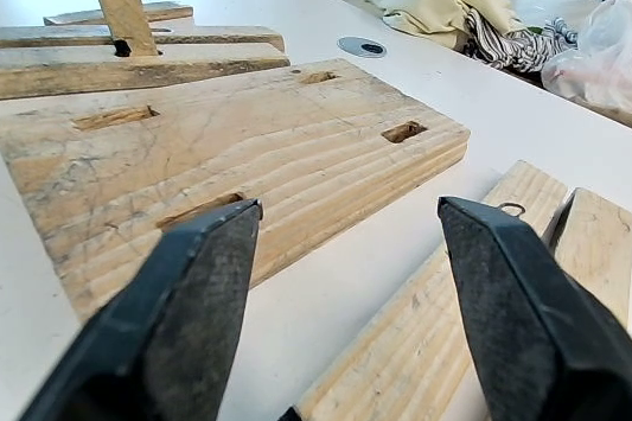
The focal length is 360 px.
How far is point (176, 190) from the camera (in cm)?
15.2
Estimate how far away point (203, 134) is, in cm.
18.6
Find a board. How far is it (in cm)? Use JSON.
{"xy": [112, 167], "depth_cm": 15.5}
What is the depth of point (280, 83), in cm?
24.7
